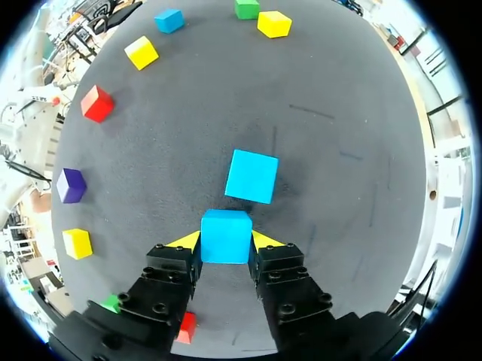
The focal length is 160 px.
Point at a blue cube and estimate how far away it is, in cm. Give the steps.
Position in the image: (251, 177)
Endpoints: (247, 199), (257, 153)
Apparent span = √((257 - 247)² + (199 - 153)²) = 47 px
Real span ≈ 2.9 cm
Depth = focal length · real span / apparent span = 160 · 2.9 / 47 = 9.9 cm
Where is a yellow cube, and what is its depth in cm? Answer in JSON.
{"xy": [141, 52], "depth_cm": 12.0}
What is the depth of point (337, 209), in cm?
12.3
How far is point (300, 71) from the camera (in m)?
0.135
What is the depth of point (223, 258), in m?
0.089
